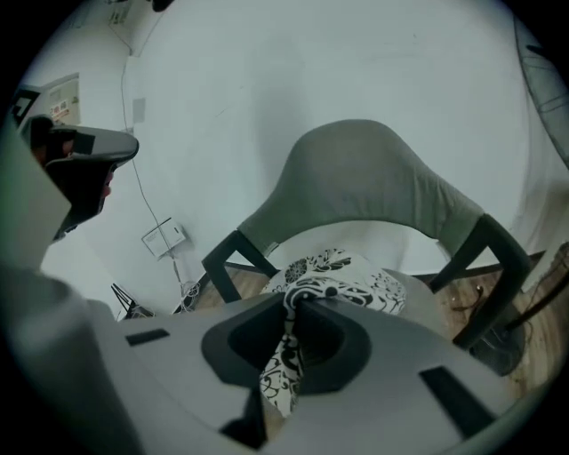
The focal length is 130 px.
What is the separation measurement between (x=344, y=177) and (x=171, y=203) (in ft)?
3.975

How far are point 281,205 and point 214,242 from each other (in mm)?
750

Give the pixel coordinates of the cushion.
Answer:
(342, 271)

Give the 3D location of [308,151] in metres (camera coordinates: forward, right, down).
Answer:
(0.332, 0.060, -0.202)

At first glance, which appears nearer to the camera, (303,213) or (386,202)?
(386,202)

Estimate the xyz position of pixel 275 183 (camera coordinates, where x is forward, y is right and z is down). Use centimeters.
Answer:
(52.3, -4.6, -17.2)

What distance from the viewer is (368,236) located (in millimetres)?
507

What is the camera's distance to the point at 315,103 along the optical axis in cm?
32.6

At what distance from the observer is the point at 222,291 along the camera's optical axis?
0.867 feet

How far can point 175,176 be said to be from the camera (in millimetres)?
724

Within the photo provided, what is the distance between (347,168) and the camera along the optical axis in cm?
31.4

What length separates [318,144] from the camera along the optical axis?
12.58 inches

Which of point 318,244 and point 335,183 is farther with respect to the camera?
point 318,244

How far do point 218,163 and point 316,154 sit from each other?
486 millimetres

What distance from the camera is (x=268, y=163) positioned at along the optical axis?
19.31 inches

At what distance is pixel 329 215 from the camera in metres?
0.386

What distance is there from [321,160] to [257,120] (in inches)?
11.95
